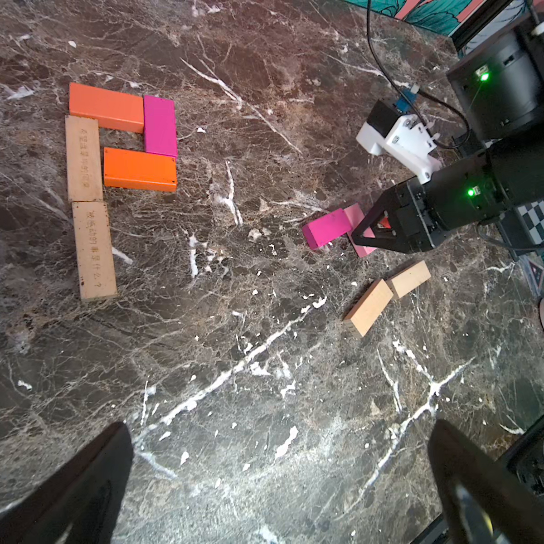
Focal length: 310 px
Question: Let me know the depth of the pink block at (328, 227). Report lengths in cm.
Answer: about 36.0 centimeters

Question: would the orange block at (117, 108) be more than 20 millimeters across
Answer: yes

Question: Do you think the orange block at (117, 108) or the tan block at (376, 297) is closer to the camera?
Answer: the orange block

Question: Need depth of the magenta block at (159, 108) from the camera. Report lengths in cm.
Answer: about 30.1 centimeters

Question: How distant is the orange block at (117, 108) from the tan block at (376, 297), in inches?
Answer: about 12.9 inches

